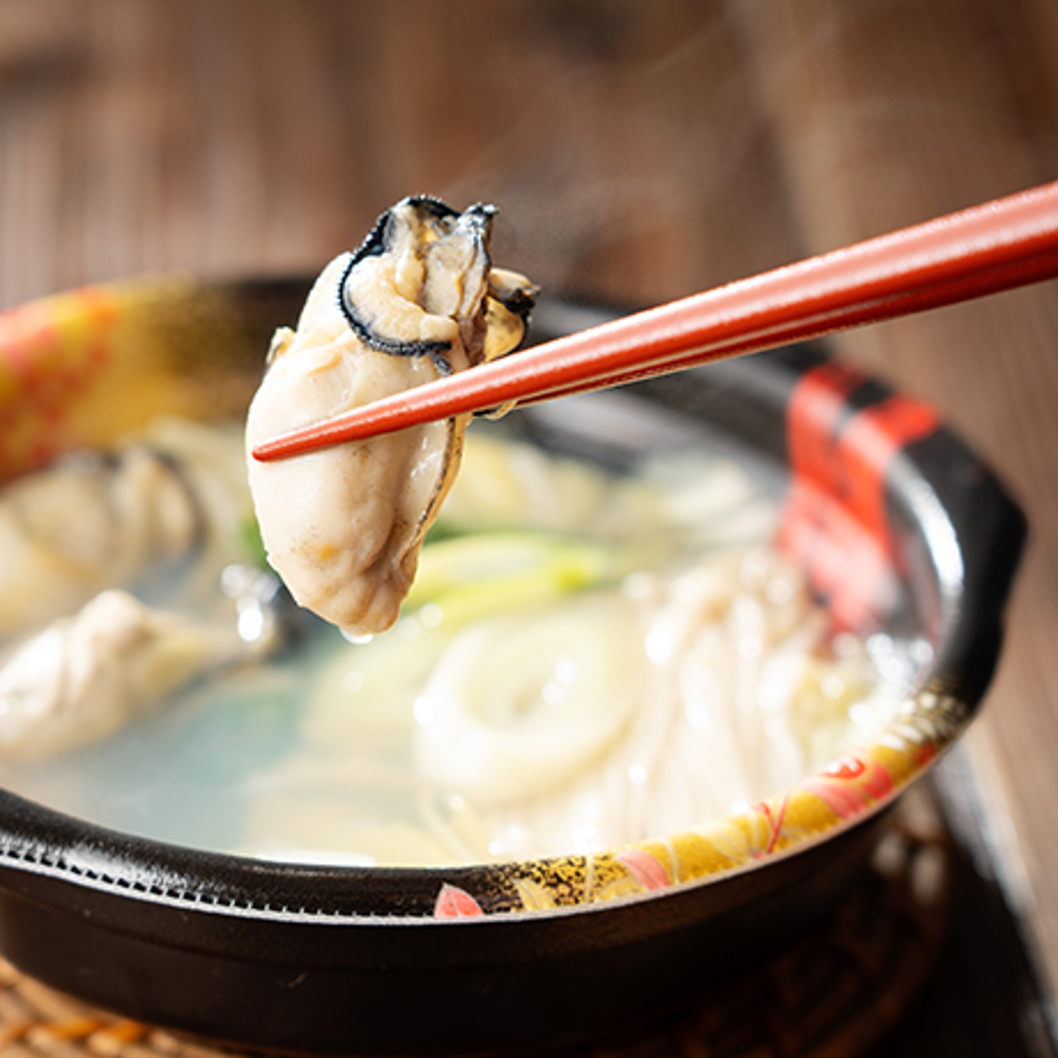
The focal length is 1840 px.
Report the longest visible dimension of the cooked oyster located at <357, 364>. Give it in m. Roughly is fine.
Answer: It measures roughly 0.06 m.
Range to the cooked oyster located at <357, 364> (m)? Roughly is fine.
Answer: The camera is 0.24 m from the cooked oyster located at <357, 364>.
